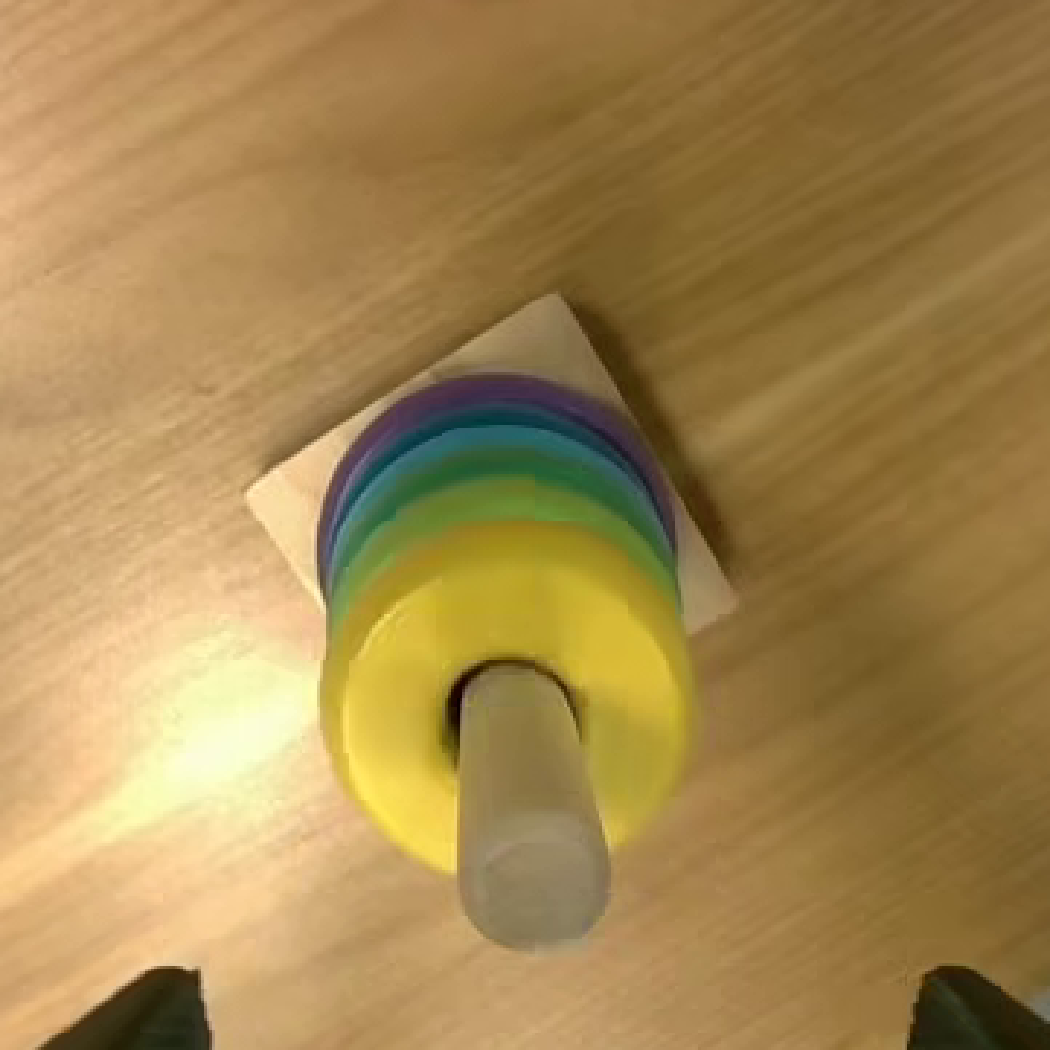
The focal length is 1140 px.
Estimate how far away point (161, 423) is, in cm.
26.9
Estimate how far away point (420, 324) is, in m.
0.267
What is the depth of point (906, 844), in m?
0.307
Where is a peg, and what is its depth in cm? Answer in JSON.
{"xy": [530, 844], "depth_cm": 11.3}
